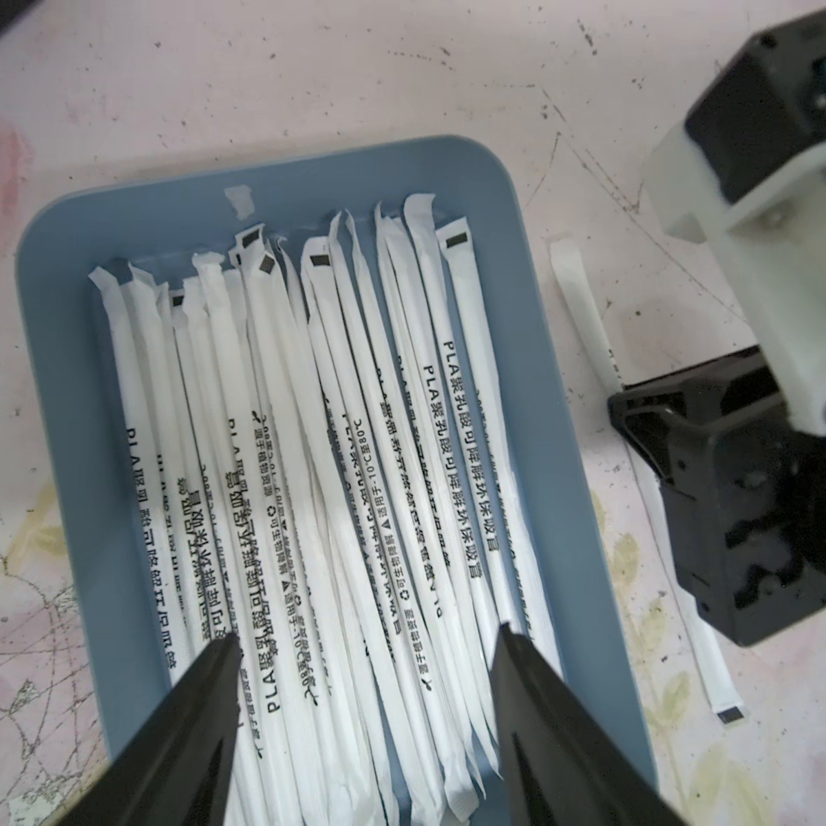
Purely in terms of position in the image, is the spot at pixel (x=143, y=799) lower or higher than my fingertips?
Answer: In the image, the spot at pixel (x=143, y=799) appears lower than the fingertips.
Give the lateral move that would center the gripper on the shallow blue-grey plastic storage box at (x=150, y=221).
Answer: The TCP must translate sideways to align with the shallow blue-grey plastic storage box at (x=150, y=221), by 3in left.
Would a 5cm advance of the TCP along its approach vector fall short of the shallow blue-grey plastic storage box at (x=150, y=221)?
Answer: yep
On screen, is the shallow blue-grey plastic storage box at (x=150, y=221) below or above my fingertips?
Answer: The shallow blue-grey plastic storage box at (x=150, y=221) appears above the fingertips in the photo.
